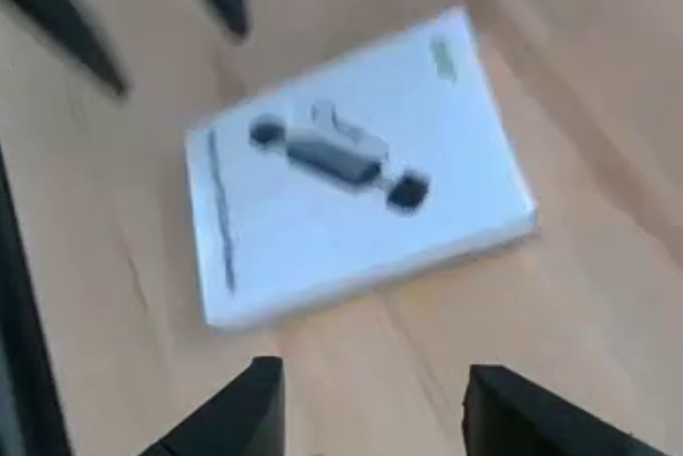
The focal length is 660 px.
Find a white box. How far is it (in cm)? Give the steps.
Position in the image: (358, 184)
Opposite edges: (195, 228), (499, 118)
Apparent size = sqrt((499 - 195)**2 + (228 - 118)**2) = 323 px
Real size ~ 11.6 cm
Distance = focal length * real size / apparent size = 660 * 11.6 / 323 = 23.7 cm
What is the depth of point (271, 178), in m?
0.243
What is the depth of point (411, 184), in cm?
21.9
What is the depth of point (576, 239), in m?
0.209
